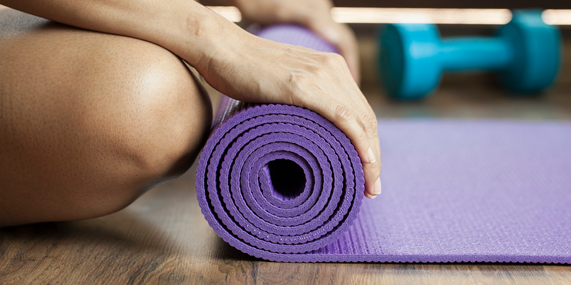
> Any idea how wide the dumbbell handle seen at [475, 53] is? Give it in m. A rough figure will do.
0.03 m
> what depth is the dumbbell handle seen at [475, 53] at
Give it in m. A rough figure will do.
0.62 m
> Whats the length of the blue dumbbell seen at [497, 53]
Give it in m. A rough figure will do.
0.18 m
